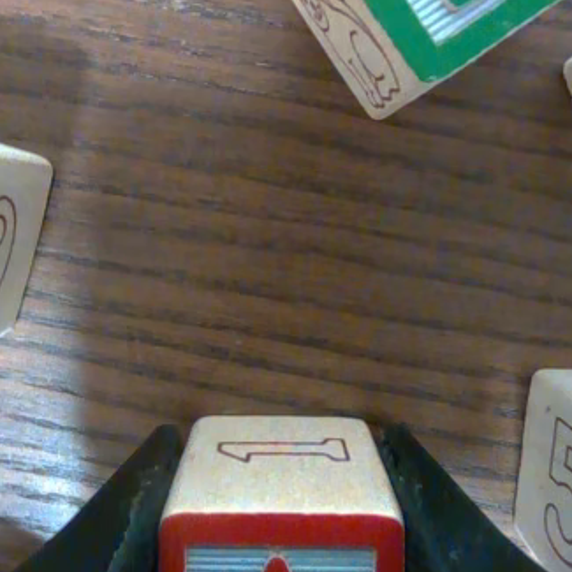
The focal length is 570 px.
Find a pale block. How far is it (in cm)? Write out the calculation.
Position in the image: (280, 504)
Edge pixels: (169, 495), (393, 495)
Span in pixels = 393 - 169 = 224 px
True span ≈ 2.8 cm
Distance from the camera = focal length · true span / span in pixels = 570 · 2.8 / 224 = 7.1 cm
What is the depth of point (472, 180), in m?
0.093
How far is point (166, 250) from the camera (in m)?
0.094
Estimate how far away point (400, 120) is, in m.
0.092
